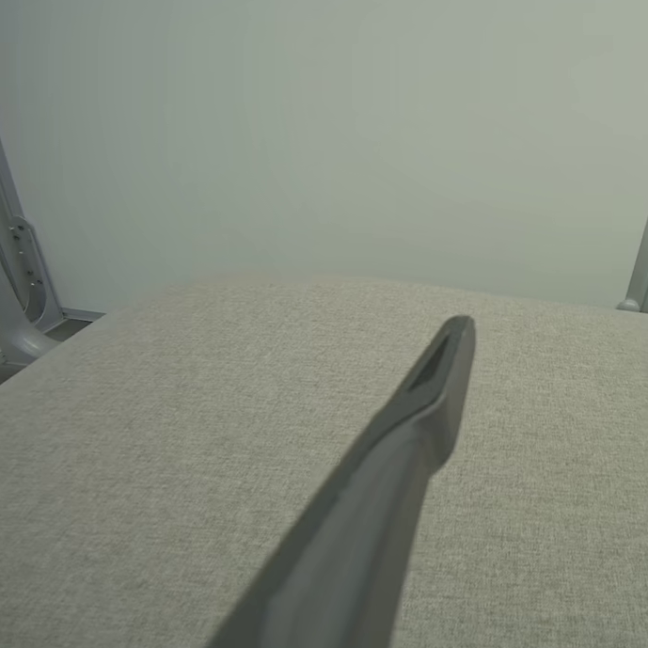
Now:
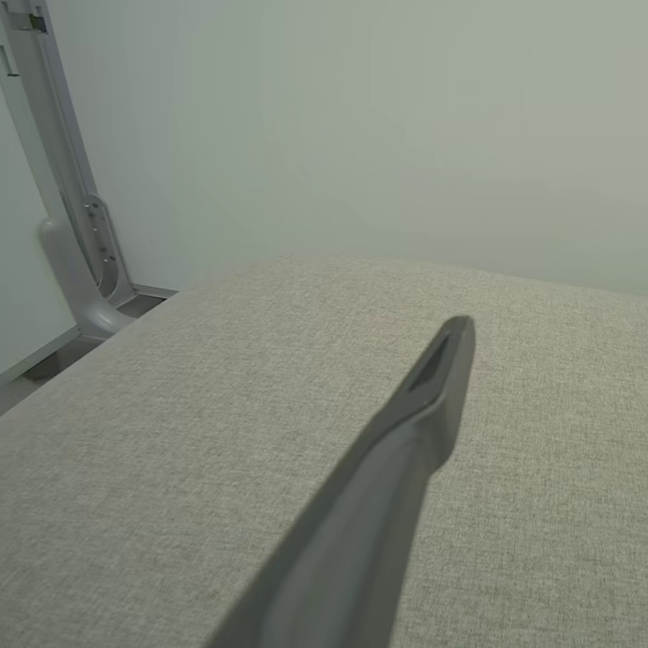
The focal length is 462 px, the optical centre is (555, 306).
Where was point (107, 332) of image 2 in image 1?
[33, 357]
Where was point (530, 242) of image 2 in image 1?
[472, 255]
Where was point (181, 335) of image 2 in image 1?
[111, 352]
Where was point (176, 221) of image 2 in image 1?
[107, 242]
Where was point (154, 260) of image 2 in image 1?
[82, 283]
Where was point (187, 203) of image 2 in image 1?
[119, 223]
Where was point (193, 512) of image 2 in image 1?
[122, 513]
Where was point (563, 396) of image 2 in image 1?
[485, 395]
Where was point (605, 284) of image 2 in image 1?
[546, 294]
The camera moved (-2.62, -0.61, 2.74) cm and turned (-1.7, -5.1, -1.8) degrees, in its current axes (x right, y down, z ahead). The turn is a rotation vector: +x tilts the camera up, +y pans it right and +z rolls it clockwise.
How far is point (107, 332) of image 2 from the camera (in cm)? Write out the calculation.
Same point in image 1: (33, 357)
Lens distortion: too large to triangulate
Depth ≈ 69.8 cm
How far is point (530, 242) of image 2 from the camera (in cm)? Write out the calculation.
Same point in image 1: (472, 255)
Lens distortion: small
With the camera's turn undone = (472, 255) rotated by (1.7, 5.1, 1.8) degrees = (515, 240)
Parallax in x = 515 - 530 = -15 px
Pixels from centre = 515 - 555 = -40 px
Depth = (focal length * move right - pixels from centre * move ahead) / parallax = (462 * (-2.62) - (-40) * 2.74) / (-15) = (-1210.44 - (-109.6)) / (-15) = -1100.84 / (-15) = 73.4 cm
